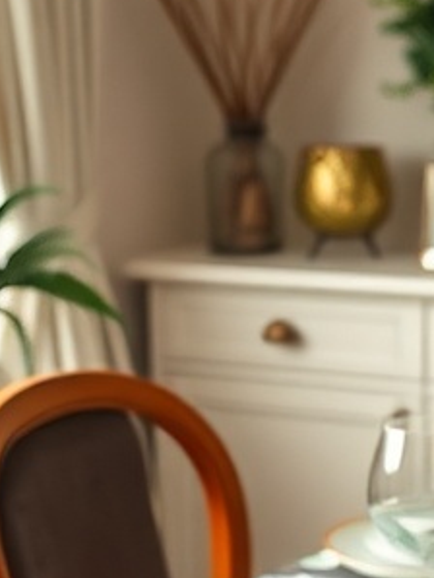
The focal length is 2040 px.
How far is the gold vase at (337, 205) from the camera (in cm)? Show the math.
Edge pixels: (314, 144), (314, 255)
Real size ~ 20.5 cm
Apparent size = 255 - 144 = 111 px
Distance from the camera = focal length * real size / apparent size = 2040 * 20.5 / 111 = 376.8 cm
